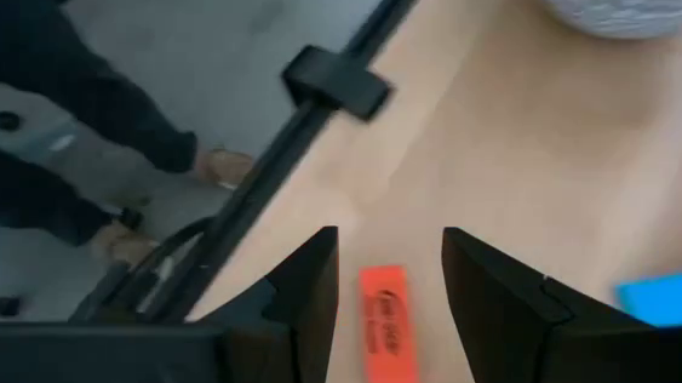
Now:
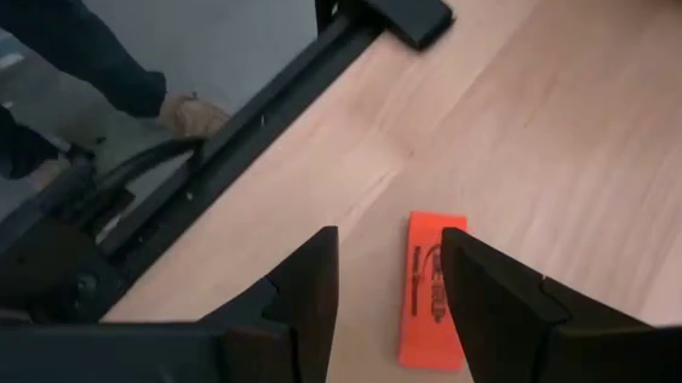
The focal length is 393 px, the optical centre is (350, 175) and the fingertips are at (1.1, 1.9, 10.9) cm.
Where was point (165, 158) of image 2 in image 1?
[181, 242]
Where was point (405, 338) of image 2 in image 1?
[367, 370]
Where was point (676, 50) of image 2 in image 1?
[584, 83]
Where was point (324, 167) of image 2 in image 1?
[301, 229]
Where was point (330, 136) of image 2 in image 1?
[304, 201]
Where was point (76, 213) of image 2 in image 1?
[121, 299]
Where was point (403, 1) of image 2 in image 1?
[349, 84]
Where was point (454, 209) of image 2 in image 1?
[397, 259]
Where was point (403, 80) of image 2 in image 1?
[356, 146]
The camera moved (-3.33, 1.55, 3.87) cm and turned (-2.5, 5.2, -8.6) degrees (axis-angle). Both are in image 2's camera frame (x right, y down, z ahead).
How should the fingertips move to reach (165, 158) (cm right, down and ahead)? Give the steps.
Match in image 1: (181, 242)
Lens distortion: small
With the camera's turn undone = (181, 242) rotated by (2.5, -5.2, 8.6) degrees = (131, 197)
Parallax in y = 197 - 158 = 39 px
Pixels from centre = 197 - 175 = 22 px
Depth = (focal length * move down - pixels from centre * move ahead) / parallax = (393 * 1.55 - 22 * 3.87) / 39 = (609.15 - 85.14) / 39 = 524.01 / 39 = 13.4 cm
Right of the camera = (x - centre x) * depth / focal length = (165 - 350) * 13.4 / 393 = -6.3 cm
Down from the camera = (y - centre y) * depth / focal length = (158 - 175) * 13.4 / 393 = -0.6 cm
From the fingertips = (right, down, depth) - fingertips = (-6.3, -0.6, 13.4) - (1.1, 1.9, 10.9) = (-7.4, -2.5, 2.5) cm
Between the fingers? no
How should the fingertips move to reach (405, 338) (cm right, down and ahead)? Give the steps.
Match in image 1: (367, 370)
Lens distortion: small
With the camera's turn undone = (367, 370) rotated by (2.5, -5.2, 8.6) degrees = (304, 347)
Parallax in x = 304 - 405 = -101 px
Pixels from centre = 304 - 350 = -46 px
Depth = (focal length * move right - pixels from centre * move ahead) / parallax = (393 * (-3.33) - (-46) * 3.87) / (-101) = (-1308.69 - (-178.02)) / (-101) = -1130.67 / (-101) = 11.2 cm
Right of the camera = (x - centre x) * depth / focal length = (405 - 350) * 11.2 / 393 = 1.6 cm
Down from the camera = (y - centre y) * depth / focal length = (338 - 175) * 11.2 / 393 = 4.6 cm
From the fingertips = (right, down, depth) - fingertips = (1.6, 4.6, 11.2) - (1.1, 1.9, 10.9) = (0.5, 2.7, 0.3) cm
Between the fingers? no
